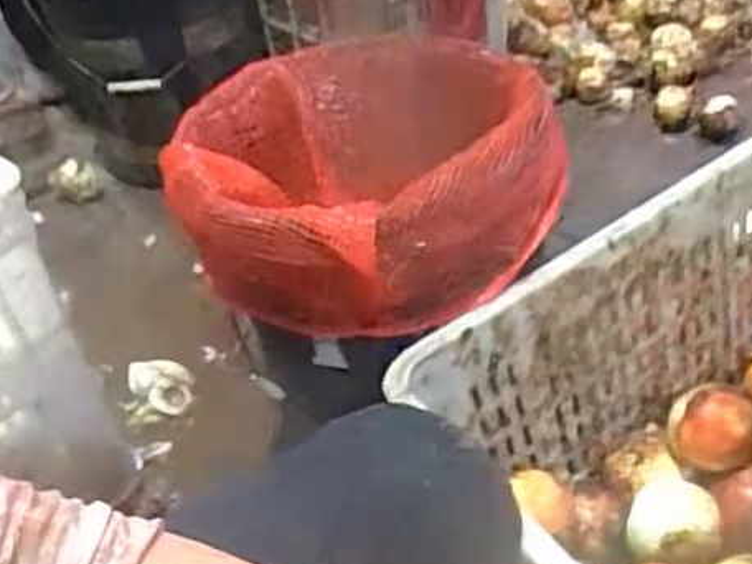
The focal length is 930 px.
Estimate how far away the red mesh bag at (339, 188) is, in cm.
79.2
